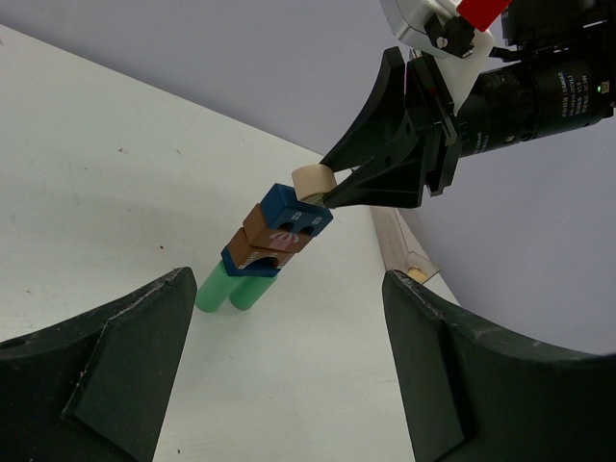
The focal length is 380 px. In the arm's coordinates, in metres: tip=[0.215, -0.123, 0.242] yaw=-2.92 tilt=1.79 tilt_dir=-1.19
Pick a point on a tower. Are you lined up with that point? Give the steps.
Tower: pixel (268, 245)
Spot straight below the gripper: below the picture
Offset right in the picture ≈ 0.045 m
Offset up in the picture ≈ 0.172 m
Picture right, in the arm's axes = (cos(yaw), sin(yaw)) = (cos(-2.92), sin(-2.92)) = (-0.976, -0.220)
Picture up, in the arm's axes = (-sin(yaw), cos(yaw)) = (0.220, -0.976)
Move = offset right × picture right + offset up × picture up = 0.045 × (-0.976, -0.220) + 0.172 × (0.220, -0.976) = (-0.006, -0.178) m
Goal = tip + move = (0.215, -0.123) + (-0.006, -0.178) = (0.209, -0.301) m
Length of the move = √((-0.006)² + (-0.178)²) = 0.178 m
Lined up (within 0.02 m)? 0.178 ≥ 0.02, so no
